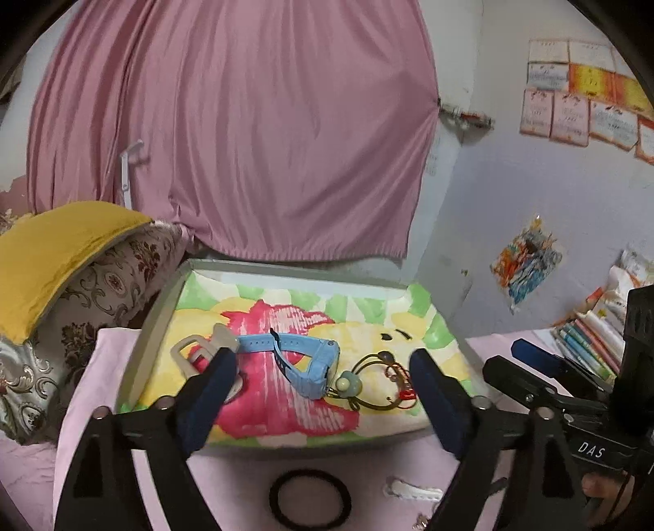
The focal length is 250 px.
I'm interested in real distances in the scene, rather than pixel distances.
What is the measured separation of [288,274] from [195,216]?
39.57 inches

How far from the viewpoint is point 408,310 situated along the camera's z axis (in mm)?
368

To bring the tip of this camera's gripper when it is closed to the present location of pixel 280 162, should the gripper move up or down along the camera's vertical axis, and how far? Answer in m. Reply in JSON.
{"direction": "up", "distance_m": 0.604}

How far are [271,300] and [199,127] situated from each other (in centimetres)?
105.1

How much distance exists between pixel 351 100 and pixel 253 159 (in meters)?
0.539

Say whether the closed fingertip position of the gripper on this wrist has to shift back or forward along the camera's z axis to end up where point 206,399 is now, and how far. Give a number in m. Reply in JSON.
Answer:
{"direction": "back", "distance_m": 0.054}

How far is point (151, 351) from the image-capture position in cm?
17.9

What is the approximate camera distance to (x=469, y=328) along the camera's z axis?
3.630 feet

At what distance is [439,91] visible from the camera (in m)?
0.951

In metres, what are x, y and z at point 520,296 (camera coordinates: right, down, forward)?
(0.842, 0.051, 0.831)

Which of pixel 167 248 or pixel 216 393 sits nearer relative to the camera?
pixel 216 393

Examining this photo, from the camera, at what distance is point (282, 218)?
3.962 feet

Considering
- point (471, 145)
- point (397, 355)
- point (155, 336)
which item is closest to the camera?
point (155, 336)

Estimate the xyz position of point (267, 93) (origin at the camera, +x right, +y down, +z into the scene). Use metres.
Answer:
(-0.251, -0.859, 0.867)

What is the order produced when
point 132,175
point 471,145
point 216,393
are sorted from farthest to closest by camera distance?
point 471,145 > point 132,175 > point 216,393

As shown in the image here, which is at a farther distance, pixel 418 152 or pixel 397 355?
pixel 418 152

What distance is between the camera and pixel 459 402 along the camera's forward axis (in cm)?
6.9

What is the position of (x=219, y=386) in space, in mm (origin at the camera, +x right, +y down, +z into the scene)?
(-41, 40, 88)

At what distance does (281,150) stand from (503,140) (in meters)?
1.119

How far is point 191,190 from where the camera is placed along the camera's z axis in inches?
40.91

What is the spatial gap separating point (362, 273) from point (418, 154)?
0.768 m

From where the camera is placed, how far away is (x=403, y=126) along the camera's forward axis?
1030 mm

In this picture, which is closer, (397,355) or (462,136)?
(397,355)

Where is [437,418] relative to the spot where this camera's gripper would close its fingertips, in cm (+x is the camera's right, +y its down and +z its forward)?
(4.2, 1.5, -5.4)

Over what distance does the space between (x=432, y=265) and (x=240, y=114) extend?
52.36 inches

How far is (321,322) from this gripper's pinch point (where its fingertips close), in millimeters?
171

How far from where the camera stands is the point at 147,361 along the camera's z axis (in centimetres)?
16.9
